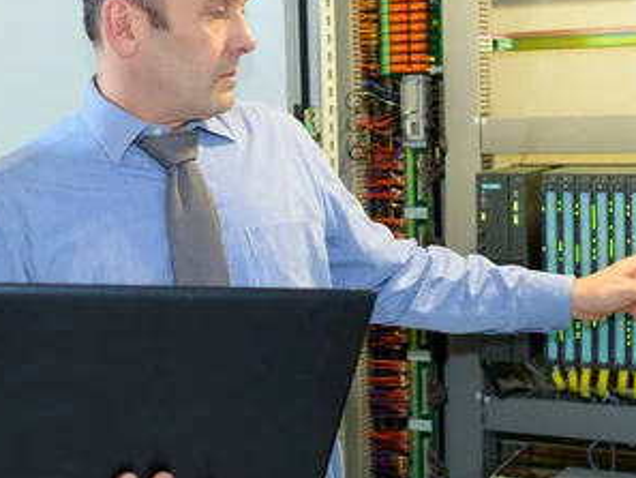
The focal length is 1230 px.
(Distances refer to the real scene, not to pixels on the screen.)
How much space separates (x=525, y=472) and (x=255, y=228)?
1141 millimetres

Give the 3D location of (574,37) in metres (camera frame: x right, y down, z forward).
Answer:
(0.56, -0.44, 2.75)

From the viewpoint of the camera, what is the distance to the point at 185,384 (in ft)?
3.97

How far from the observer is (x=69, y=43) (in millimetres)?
2331

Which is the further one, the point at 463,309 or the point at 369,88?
the point at 369,88

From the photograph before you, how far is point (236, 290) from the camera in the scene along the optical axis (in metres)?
1.18

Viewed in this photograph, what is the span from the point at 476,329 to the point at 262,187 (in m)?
0.47

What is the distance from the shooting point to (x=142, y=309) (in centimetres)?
117

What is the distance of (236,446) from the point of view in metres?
1.27

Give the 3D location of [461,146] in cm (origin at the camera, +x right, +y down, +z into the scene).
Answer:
(29, -19, 254)

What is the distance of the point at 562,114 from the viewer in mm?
2670

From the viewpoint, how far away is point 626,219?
7.49 ft

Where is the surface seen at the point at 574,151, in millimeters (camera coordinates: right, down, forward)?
(498, -171, 2434)

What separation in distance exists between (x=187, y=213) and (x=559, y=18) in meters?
1.47

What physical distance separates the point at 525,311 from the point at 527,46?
1.02 m

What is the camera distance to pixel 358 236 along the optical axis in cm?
188

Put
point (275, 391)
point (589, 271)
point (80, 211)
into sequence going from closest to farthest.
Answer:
point (275, 391) < point (80, 211) < point (589, 271)

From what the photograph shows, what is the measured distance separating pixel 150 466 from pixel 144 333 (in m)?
0.17

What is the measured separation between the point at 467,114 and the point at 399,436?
70 cm

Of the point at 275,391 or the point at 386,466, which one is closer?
the point at 275,391

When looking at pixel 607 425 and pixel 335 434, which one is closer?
pixel 335 434

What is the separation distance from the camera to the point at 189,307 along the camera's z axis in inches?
46.3

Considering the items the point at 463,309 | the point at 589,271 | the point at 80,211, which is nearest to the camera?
the point at 80,211
